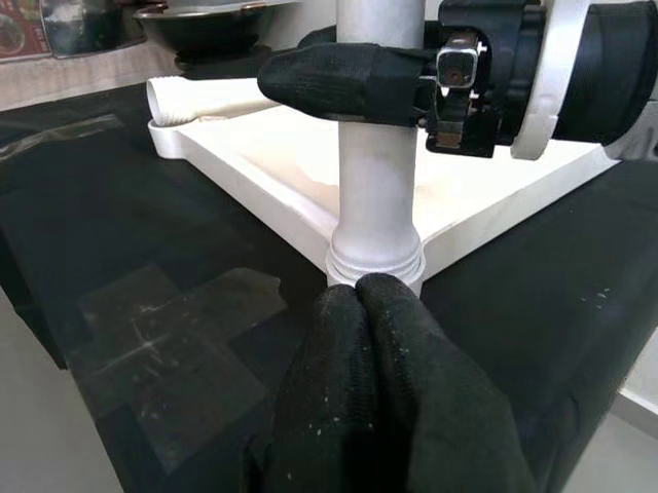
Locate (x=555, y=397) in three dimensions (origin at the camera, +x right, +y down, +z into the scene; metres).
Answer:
(0.095, 0.064, 0.184)

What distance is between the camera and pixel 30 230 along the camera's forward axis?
30.3 cm

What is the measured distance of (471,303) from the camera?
0.745ft

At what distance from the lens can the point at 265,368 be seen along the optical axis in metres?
0.195

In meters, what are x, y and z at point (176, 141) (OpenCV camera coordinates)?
(-0.153, -0.105, 0.390)

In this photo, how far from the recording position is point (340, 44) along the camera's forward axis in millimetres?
135

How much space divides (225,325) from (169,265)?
71 millimetres

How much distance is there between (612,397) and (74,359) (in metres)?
0.257

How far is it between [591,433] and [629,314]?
0.261ft

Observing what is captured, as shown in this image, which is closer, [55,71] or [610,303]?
[610,303]

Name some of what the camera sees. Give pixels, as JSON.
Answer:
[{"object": "dark bowl", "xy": [207, 21]}]

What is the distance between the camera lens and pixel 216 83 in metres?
0.401

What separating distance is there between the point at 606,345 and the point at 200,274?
22.3 cm

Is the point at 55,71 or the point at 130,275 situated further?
the point at 55,71

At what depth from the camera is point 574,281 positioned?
0.797 feet

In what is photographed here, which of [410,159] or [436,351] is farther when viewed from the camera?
[410,159]

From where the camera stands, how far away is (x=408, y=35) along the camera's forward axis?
0.134 m

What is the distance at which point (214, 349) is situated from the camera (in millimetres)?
205
